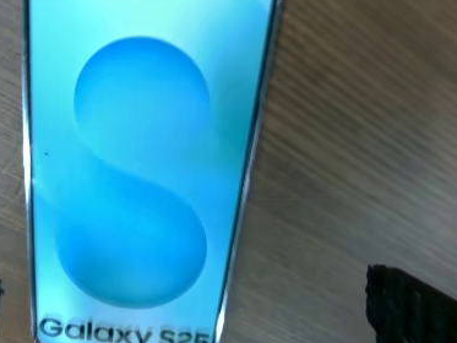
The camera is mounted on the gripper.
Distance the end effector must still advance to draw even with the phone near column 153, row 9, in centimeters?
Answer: 5 centimeters
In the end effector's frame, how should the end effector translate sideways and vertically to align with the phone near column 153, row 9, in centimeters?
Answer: left 1 centimeter and up 6 centimeters
